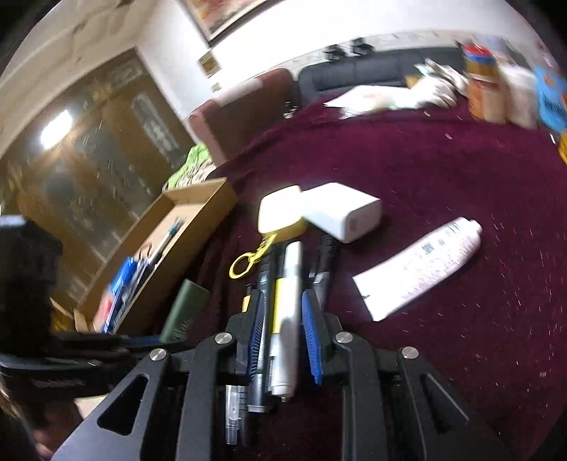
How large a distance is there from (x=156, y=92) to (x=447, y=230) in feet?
12.01

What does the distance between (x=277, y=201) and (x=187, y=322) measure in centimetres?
15.4

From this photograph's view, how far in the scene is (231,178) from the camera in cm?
37.6

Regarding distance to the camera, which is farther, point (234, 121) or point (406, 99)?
point (234, 121)

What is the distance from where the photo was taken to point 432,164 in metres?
0.20

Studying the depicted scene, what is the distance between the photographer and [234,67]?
1.73m

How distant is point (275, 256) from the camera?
0.19m

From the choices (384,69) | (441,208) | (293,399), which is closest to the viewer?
(293,399)

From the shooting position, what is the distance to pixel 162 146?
263.4cm

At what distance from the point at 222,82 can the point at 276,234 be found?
2588mm

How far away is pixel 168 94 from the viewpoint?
244.9cm

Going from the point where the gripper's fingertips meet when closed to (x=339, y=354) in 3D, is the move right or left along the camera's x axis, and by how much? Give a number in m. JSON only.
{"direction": "right", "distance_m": 0.020}

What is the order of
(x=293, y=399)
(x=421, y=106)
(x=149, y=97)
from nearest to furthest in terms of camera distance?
(x=293, y=399) < (x=421, y=106) < (x=149, y=97)

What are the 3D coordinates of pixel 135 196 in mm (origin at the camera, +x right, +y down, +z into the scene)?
(-2066, -588, 2505)

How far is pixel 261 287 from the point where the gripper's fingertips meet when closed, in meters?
0.04

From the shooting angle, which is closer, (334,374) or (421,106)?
(334,374)

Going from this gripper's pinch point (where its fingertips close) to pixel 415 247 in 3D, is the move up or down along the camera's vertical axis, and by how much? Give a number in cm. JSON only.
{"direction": "up", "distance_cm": 3.0}

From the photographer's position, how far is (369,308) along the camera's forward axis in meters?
0.13

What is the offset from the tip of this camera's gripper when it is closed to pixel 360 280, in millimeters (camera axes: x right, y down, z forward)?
(56, -5, 22)

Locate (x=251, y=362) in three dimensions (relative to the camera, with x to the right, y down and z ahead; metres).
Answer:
(-0.011, 0.046, 0.071)

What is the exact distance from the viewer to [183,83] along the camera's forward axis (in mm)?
2166

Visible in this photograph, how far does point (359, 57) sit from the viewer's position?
3.371 ft

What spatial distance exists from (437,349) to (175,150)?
3500 millimetres

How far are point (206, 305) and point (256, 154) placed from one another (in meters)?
0.33

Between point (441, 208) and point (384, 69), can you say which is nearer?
point (441, 208)

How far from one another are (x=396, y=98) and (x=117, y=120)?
3273mm

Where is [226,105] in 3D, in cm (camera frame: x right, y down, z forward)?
(-36.1, -85.6, 119.0)
